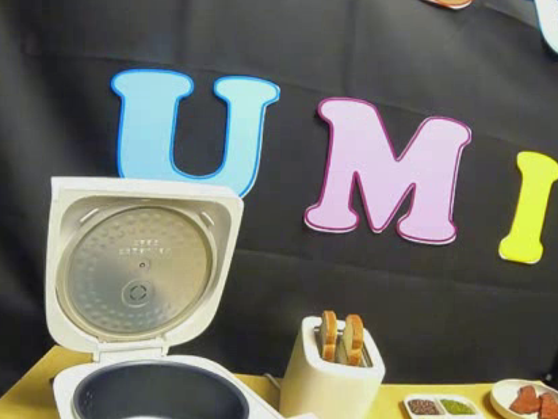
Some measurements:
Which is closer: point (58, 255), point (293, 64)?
point (58, 255)
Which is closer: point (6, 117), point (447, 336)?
point (6, 117)
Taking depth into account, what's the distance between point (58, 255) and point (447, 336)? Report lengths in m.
0.855 m
